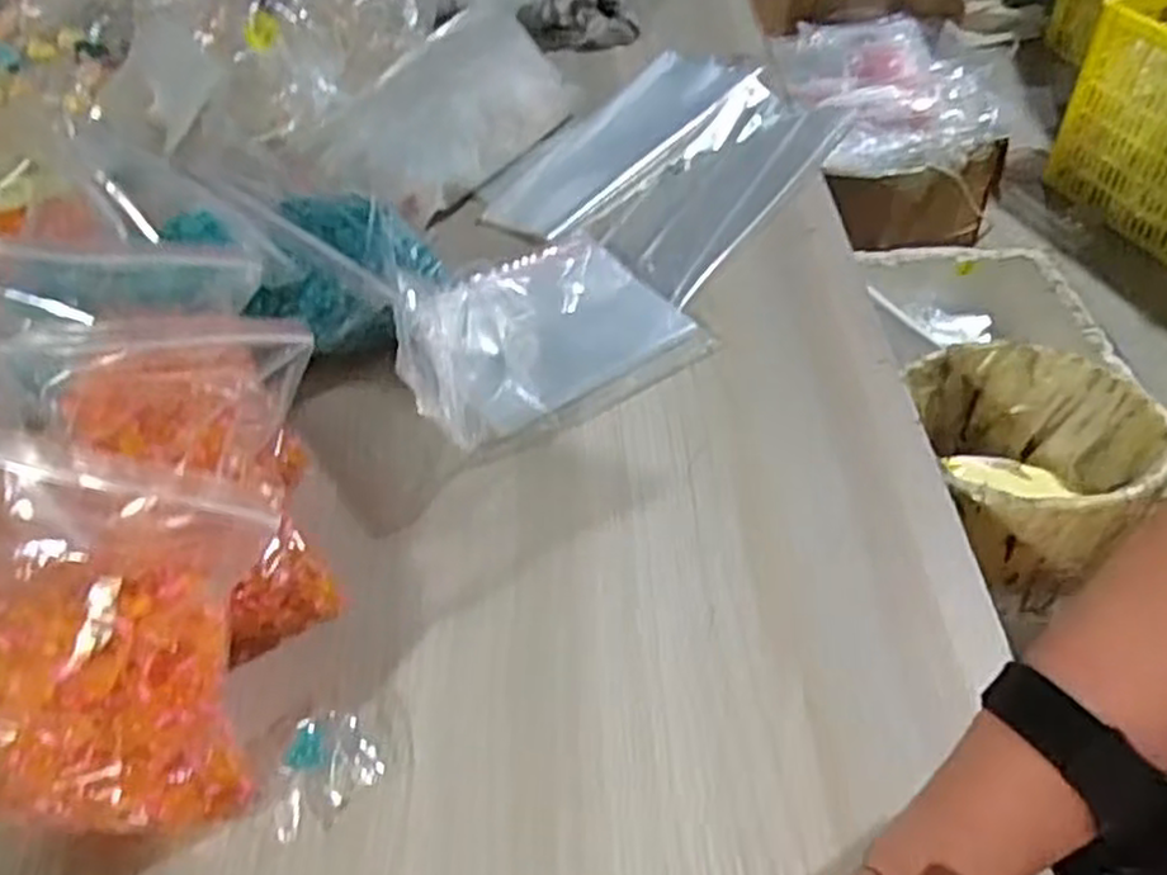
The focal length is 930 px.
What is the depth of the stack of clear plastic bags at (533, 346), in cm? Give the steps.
Edges: (418, 411), (695, 320)
True size ≈ 19.3 cm
Size in the image = √((695 − 418)² + (411 − 320)²) = 292 px
Depth = focal length × true size ÷ size in the image = 930 × 19.3 ÷ 292 = 61.5 cm
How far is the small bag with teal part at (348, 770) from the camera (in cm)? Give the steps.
Edges: (273, 809), (412, 753)
True size ≈ 7.1 cm
Size in the image = √((412 − 273)² + (809 − 753)²) = 150 px
Depth = focal length × true size ÷ size in the image = 930 × 7.1 ÷ 150 = 44.0 cm
